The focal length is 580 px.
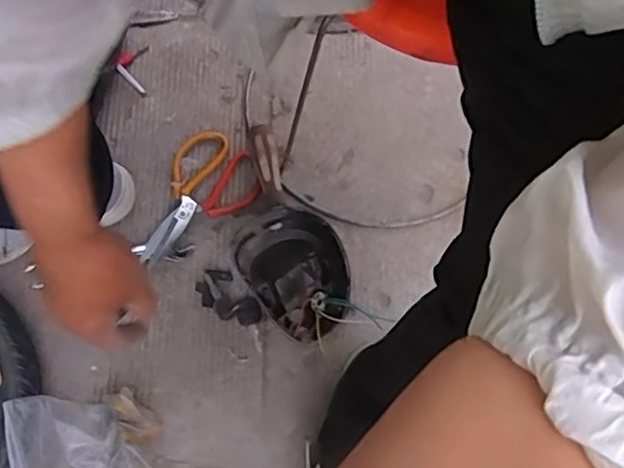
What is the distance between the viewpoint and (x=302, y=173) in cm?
77.2

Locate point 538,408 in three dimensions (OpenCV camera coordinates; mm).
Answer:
(50, 40, 143)

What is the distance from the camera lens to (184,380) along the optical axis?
0.65 metres

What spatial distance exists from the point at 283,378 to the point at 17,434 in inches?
11.74

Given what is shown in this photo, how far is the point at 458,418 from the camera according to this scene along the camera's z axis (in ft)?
0.49

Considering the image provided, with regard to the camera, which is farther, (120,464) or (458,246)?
(120,464)

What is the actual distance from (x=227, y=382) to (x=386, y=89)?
45.3 cm

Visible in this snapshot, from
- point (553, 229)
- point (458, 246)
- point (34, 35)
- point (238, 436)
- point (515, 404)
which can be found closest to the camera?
point (515, 404)

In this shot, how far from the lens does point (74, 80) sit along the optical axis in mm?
299

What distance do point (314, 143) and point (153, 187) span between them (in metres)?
0.22

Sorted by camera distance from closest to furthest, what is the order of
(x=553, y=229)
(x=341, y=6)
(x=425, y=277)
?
(x=553, y=229)
(x=341, y=6)
(x=425, y=277)

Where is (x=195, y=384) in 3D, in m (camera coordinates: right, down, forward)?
(-0.137, 0.176, 0.653)

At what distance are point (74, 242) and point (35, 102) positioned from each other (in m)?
0.09

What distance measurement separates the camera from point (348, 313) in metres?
0.70

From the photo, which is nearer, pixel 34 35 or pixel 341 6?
pixel 34 35

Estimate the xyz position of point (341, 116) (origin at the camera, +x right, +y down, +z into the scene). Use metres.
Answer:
(0.032, -0.155, 0.814)

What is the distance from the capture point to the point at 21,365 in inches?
21.91

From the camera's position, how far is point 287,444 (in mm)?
643

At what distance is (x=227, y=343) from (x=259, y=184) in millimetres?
204

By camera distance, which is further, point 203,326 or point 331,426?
point 203,326

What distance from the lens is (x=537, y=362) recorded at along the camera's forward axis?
0.479ft

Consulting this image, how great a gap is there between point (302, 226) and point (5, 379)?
36.8 centimetres

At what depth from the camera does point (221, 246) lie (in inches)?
28.22
